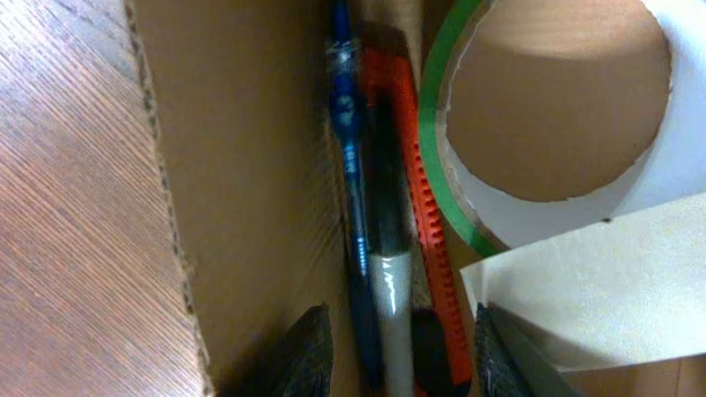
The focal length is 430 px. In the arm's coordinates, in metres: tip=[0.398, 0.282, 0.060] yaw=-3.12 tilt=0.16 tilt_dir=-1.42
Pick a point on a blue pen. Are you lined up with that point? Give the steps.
Blue pen: pixel (349, 112)
Where the gripper would land: (408, 231)
Gap right in the image ≈ -0.019 m
Gap up in the image ≈ 0.041 m
Image right, in the arm's axes = (cos(yaw), sin(yaw)) = (cos(-3.12), sin(-3.12)) = (-1.000, -0.022)
Image up, in the arm's axes = (-sin(yaw), cos(yaw)) = (0.022, -1.000)
Move = gap right · image right + gap up · image up = -0.019 · (-1.000, -0.022) + 0.041 · (0.022, -1.000) = (0.020, -0.041) m
Target = tip + move = (0.398, 0.282) + (0.020, -0.041) = (0.418, 0.241) m
Length of the move = √(0.020² + (-0.041)²) = 0.046 m
Lined up (within 0.02 m)? 0.046 ≥ 0.02, so no
